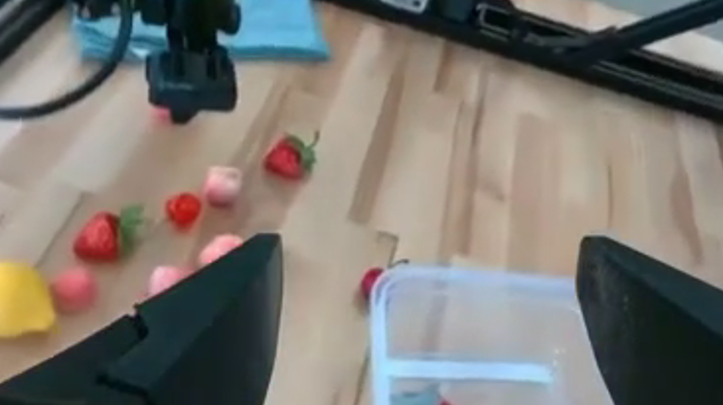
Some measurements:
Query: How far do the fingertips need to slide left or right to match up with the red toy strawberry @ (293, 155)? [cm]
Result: Estimate: 8 centimetres to the left.
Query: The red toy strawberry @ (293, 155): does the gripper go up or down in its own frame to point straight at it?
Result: The gripper should go down.
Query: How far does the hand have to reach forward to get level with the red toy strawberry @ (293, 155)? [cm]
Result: 38 centimetres ahead.
